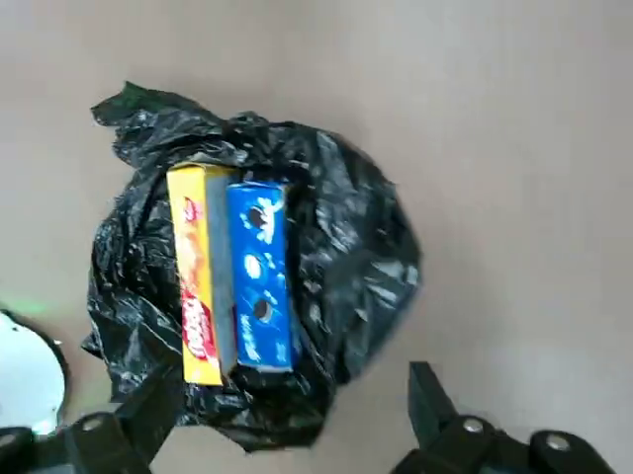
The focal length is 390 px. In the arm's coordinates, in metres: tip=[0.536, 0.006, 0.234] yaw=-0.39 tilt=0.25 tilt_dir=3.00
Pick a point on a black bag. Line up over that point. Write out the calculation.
Black bag: pixel (352, 257)
Spot straight below the gripper: (354, 276)
Error right in the image ~ -0.002 m
Error up in the image ~ 0.015 m
Image right, in the arm's axes = (cos(yaw), sin(yaw)) = (cos(-0.39), sin(-0.39)) = (0.925, -0.380)
Image up, in the arm's axes = (-sin(yaw), cos(yaw)) = (0.380, 0.925)
Move = error right * image right + error up * image up = -0.002 * (0.925, -0.380) + 0.015 * (0.380, 0.925) = (0.004, 0.015) m
Goal = tip + move = (0.536, 0.006) + (0.004, 0.015) = (0.540, 0.021) m
Length of the move = sqrt(0.004**2 + 0.015**2) = 0.016 m
Lined up already (within 0.02 m)? 0.016 < 0.02, so yes
